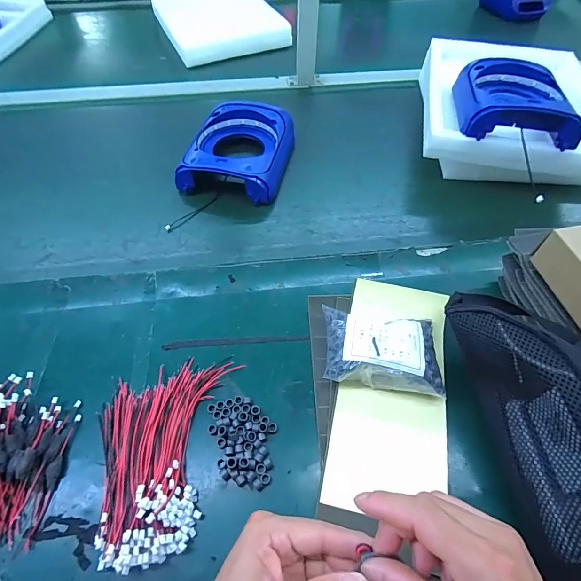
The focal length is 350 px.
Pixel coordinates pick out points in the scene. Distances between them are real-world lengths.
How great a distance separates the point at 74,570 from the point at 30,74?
109.6 centimetres

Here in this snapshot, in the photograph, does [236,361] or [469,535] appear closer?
[469,535]

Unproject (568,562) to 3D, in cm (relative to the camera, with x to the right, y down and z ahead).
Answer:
(22.9, 22.4, 29.2)

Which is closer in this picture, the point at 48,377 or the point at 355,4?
the point at 48,377

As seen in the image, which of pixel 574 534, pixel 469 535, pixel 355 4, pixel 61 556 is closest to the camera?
pixel 469 535

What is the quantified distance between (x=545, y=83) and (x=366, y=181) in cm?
33.2

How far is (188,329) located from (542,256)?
439 millimetres

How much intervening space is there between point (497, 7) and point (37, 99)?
1172mm

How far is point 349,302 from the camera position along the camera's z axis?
0.470 metres

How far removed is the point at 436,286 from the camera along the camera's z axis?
50.5 centimetres

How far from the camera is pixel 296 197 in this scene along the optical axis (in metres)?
0.617

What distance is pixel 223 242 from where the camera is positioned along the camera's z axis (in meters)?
0.564

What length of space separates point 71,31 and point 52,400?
1103mm

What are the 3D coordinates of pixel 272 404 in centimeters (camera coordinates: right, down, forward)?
(-2.1, 13.1, 40.8)

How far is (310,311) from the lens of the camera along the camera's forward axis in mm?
470

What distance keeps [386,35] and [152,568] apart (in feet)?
4.597

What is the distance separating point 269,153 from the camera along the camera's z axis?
613 mm

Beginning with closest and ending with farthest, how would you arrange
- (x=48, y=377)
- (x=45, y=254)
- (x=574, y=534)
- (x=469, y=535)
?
1. (x=469, y=535)
2. (x=574, y=534)
3. (x=48, y=377)
4. (x=45, y=254)

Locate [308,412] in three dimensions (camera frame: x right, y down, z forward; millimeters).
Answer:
(20, 138, 402)

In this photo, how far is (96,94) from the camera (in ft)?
2.526

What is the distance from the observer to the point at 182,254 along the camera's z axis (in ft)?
1.788

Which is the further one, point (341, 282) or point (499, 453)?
point (341, 282)

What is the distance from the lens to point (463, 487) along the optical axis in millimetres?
356
